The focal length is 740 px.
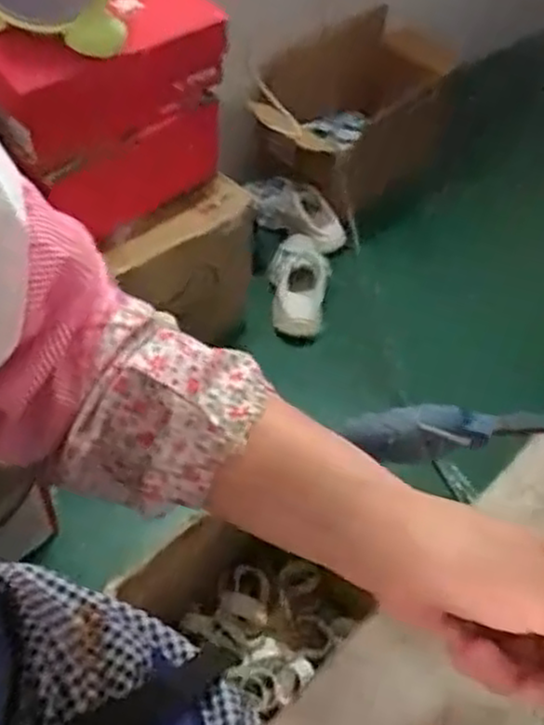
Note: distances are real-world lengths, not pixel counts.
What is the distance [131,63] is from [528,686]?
2.872 ft

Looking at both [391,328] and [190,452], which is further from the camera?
[391,328]

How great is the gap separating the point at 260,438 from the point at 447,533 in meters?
0.093

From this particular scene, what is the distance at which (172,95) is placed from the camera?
1004mm

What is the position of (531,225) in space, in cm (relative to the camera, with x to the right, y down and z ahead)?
(53.7, -28.4, 147.7)

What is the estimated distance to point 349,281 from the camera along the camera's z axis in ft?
5.169

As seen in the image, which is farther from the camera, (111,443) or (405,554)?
(111,443)

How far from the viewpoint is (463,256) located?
1.525 meters

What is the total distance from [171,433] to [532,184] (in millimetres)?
1339

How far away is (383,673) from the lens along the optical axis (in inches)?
14.89

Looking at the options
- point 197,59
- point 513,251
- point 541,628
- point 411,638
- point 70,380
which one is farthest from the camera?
point 513,251

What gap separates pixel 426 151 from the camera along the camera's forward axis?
5.143 ft

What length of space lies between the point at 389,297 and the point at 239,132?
0.525m

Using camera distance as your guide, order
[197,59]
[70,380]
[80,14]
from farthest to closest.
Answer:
[197,59] > [80,14] > [70,380]

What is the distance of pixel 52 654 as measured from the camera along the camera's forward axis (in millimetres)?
424

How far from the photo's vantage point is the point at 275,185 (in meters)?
1.531

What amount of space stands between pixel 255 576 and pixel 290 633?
3.53 inches

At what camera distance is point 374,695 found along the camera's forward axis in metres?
0.374

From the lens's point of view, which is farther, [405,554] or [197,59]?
[197,59]

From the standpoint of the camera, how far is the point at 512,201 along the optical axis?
4.914ft

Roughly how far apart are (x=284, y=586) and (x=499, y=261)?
83.8 centimetres

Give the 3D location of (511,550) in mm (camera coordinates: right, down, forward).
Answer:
(101, 79, 306)

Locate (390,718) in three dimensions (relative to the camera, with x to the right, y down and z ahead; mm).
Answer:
(60, 178, 371)
